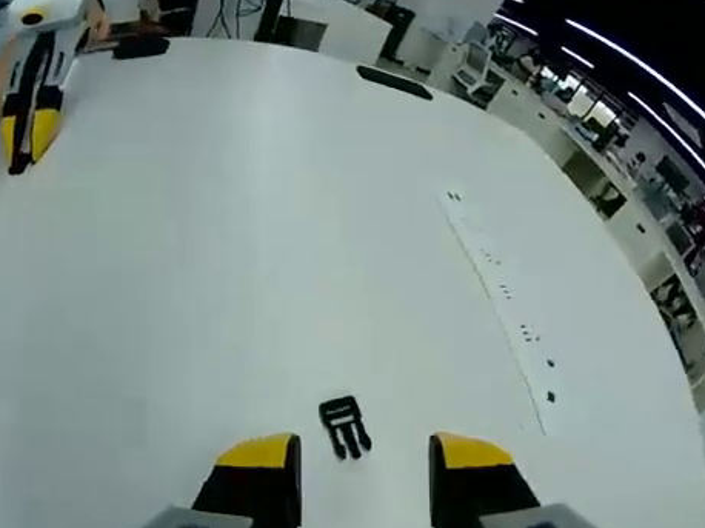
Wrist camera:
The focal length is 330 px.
- Which would the camera see as farther away: pixel (190, 465) or pixel (251, 304)?
(A) pixel (190, 465) (B) pixel (251, 304)
- (B) pixel (251, 304)
- Which would the camera see as farther away: pixel (491, 85) or pixel (154, 464)?
(A) pixel (154, 464) (B) pixel (491, 85)
- (B) pixel (491, 85)
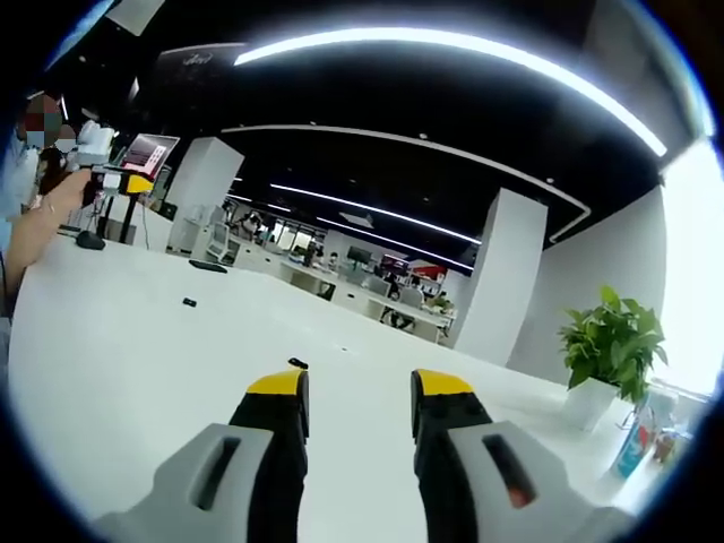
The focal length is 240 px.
- Which would the camera see as farther away: pixel (431, 218) or pixel (384, 79)?
(A) pixel (384, 79) (B) pixel (431, 218)
- (B) pixel (431, 218)
- Which would the camera see as farther away: pixel (285, 422) or pixel (317, 344)?
(A) pixel (285, 422) (B) pixel (317, 344)
- (B) pixel (317, 344)
